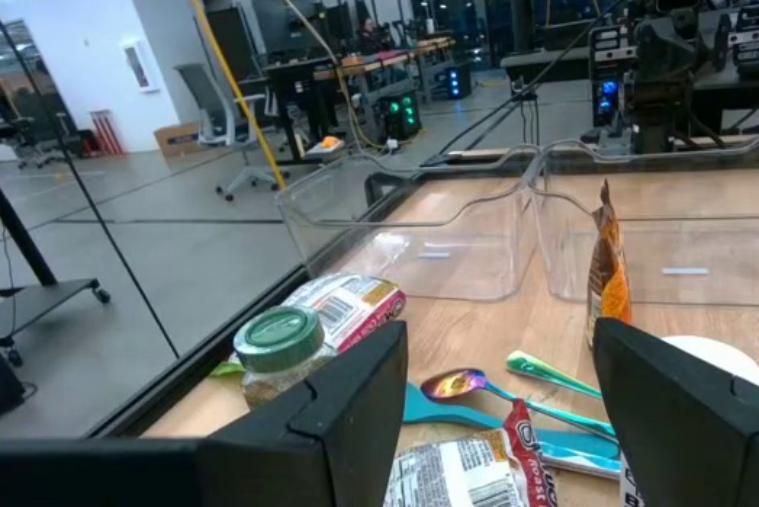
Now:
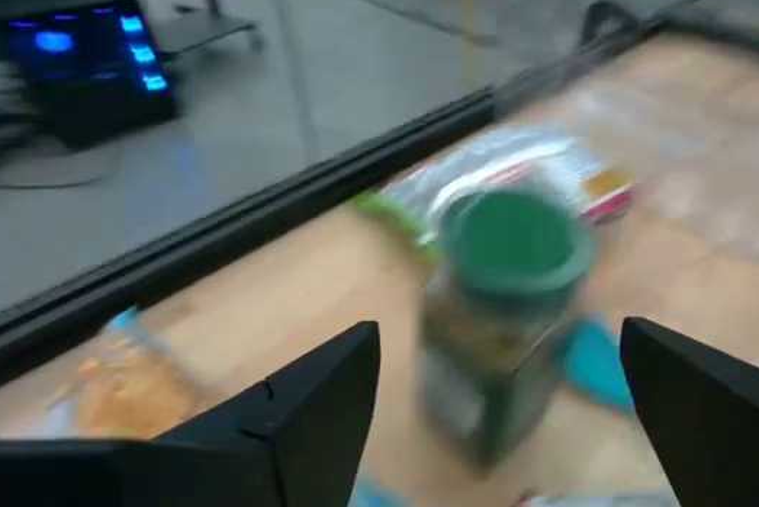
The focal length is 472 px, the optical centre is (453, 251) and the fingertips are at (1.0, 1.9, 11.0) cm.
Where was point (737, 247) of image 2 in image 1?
[488, 299]
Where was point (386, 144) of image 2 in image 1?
[228, 325]
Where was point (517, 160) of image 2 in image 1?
[316, 298]
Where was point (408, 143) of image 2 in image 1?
[245, 318]
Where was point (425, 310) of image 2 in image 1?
[248, 394]
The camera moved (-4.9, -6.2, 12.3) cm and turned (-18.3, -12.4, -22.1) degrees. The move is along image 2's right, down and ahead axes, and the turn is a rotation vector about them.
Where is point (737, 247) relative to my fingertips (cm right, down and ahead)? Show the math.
In image 1: (488, 299)
Lens distortion: small
With the camera's turn undone = (488, 299) rotated by (18.3, 12.4, 22.1) degrees = (601, 180)
Parallax in x = 601 - 737 = -136 px
Pixels from centre = 601 - 453 = 148 px
Depth = (focal length · move right - pixels from centre · move ahead) / parallax = (472 · (-4.9) - 148 · 12.3) / (-136) = (-2312.8 - 1820.4) / (-136) = -4133.2 / (-136) = 30.4 cm
Right of the camera ≈ 18.5 cm
Down from the camera ≈ -0.3 cm
Offset = (right, down, depth) - fingertips = (18.5, -0.3, 30.4) - (1.0, 1.9, 11.0) = (17.5, -2.2, 19.4) cm
If I closed now, would that point be between the fingertips? no
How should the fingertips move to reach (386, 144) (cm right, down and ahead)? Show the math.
In image 1: (228, 325)
Lens distortion: small
With the camera's turn undone = (228, 325) rotated by (18.3, 12.4, 22.1) degrees = (355, 109)
Parallax in y = 109 - 144 = -35 px
Pixels from centre = 109 - 251 = -142 px
Depth = (focal length · move down - pixels from centre · move ahead) / parallax = (472 · (-6.2) - (-142) · 12.3) / (-35) = (-2926.4 - (-1746.6)) / (-35) = -1179.8 / (-35) = 33.7 cm
Right of the camera = (x - centre x) · depth / focal length = (386 - 453) · 33.7 / 472 = -4.8 cm
Down from the camera = (y - centre y) · depth / focal length = (144 - 251) · 33.7 / 472 = -7.6 cm
Offset = (right, down, depth) - fingertips = (-4.8, -7.6, 33.7) - (1.0, 1.9, 11.0) = (-5.8, -9.5, 22.7) cm
If I closed now, would that point be between the fingertips? no
